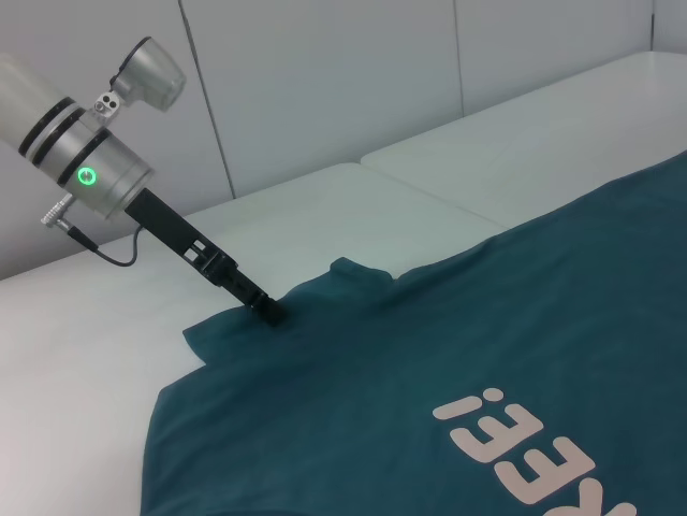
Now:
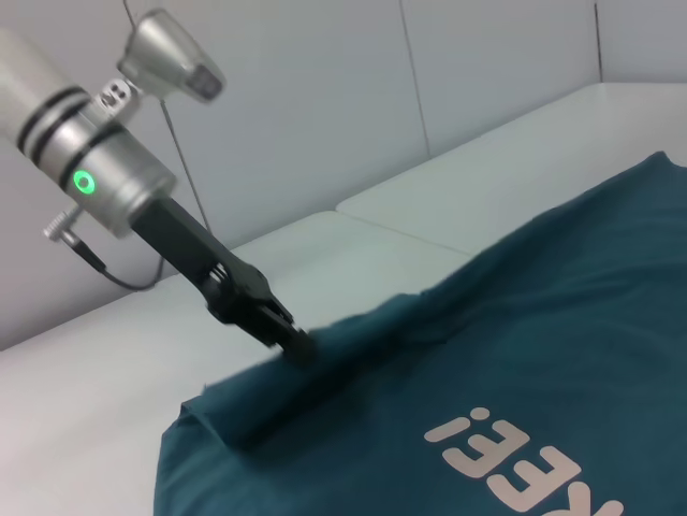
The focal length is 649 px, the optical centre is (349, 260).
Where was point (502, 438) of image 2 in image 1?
[515, 423]
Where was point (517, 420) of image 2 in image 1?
[531, 405]
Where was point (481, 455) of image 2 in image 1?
[490, 438]
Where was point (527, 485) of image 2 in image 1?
[536, 476]
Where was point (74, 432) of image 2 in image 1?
[75, 367]
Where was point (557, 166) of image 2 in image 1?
[597, 136]
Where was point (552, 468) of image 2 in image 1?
[564, 460]
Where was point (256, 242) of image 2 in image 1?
[274, 188]
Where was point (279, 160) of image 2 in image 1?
[306, 104]
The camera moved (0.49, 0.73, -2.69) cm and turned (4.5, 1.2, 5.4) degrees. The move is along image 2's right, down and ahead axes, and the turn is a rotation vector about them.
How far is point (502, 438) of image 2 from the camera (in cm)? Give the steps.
Match in image 1: (515, 423)
Lens distortion: small
With the camera's turn undone = (515, 423) rotated by (-4.5, -1.2, -5.4) degrees = (521, 461)
Disparity in y = 461 - 438 = 23 px
Pixels from centre = 461 - 260 = 201 px
Depth = (focal length * move down - pixels from centre * move ahead) / disparity = (649 * 0.73 - 201 * (-2.69)) / 23 = (473.77 - (-540.69)) / 23 = 1014.46 / 23 = 44.1 cm
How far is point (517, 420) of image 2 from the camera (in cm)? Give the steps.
Match in image 1: (531, 405)
Lens distortion: small
With the camera's turn undone = (531, 405) rotated by (-4.5, -1.2, -5.4) degrees = (535, 441)
Disparity in y = 441 - 420 = 21 px
Pixels from centre = 441 - 260 = 181 px
Depth = (focal length * move down - pixels from centre * move ahead) / disparity = (649 * 0.73 - 181 * (-2.69)) / 21 = (473.77 - (-486.89)) / 21 = 960.66 / 21 = 45.7 cm
